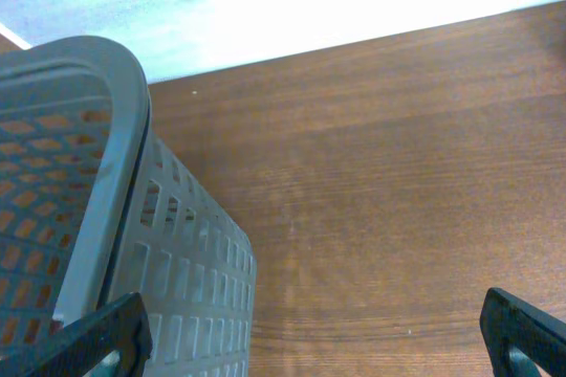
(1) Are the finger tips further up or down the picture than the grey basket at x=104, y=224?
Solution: In the picture, the finger tips appear further down.
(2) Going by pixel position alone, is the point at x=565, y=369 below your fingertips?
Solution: Yes.
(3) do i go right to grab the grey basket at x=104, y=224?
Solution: no
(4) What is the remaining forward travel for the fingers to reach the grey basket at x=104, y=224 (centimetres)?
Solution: 5.0 cm in the pointing direction.
